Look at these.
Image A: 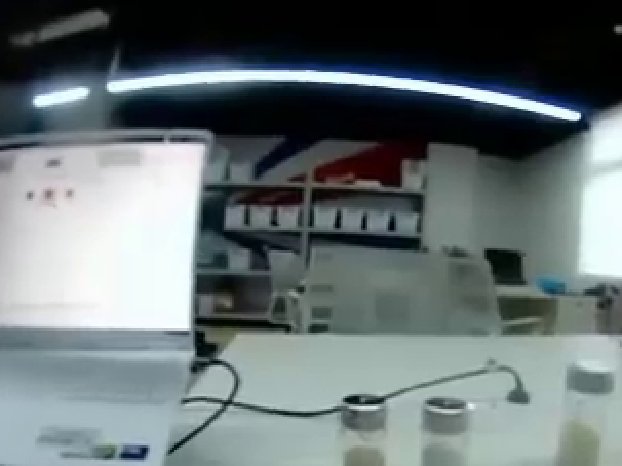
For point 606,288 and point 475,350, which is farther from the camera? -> I think point 606,288.
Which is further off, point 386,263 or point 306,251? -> point 306,251
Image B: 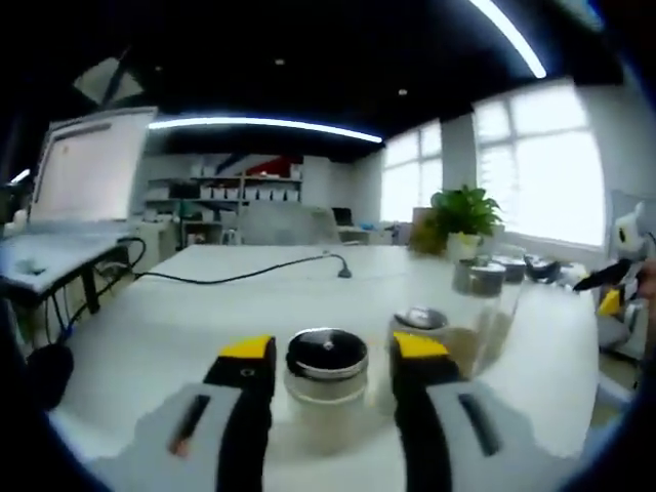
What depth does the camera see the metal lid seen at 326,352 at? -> The camera is 0.1 meters from the metal lid seen at 326,352.
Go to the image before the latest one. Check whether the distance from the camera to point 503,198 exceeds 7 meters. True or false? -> False.
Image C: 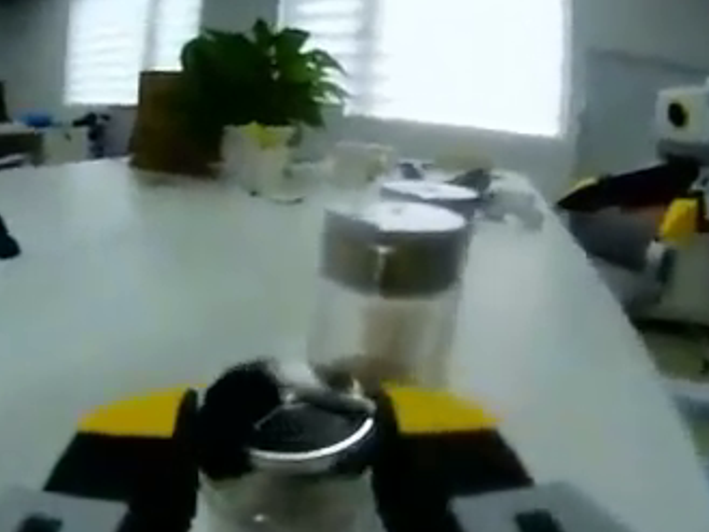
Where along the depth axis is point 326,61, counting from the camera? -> Somewhere near 0.9 meters.
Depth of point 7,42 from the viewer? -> Roughly 3.6 meters.
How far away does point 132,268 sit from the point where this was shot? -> 0.4 meters, roughly.
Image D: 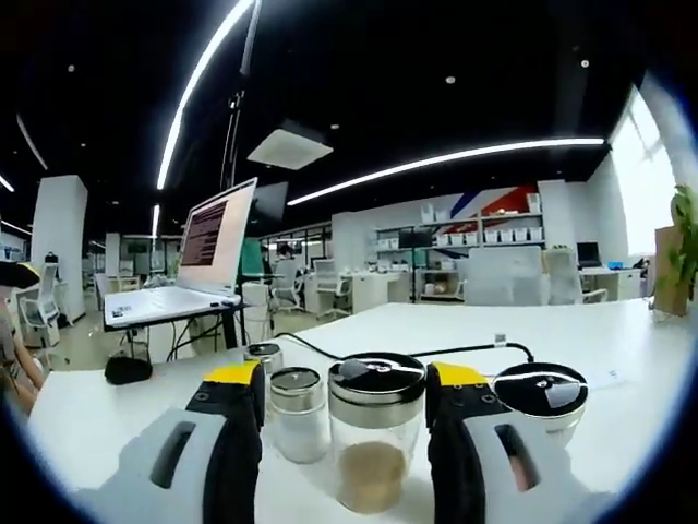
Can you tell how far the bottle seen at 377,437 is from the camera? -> I'd say 0.1 meters.
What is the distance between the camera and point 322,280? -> It's about 3.9 meters away.
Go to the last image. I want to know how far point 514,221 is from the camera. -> Point 514,221 sits about 3.7 meters away.
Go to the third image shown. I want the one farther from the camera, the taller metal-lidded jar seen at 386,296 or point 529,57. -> I think point 529,57.
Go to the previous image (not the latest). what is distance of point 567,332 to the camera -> The camera is 0.4 meters from point 567,332.
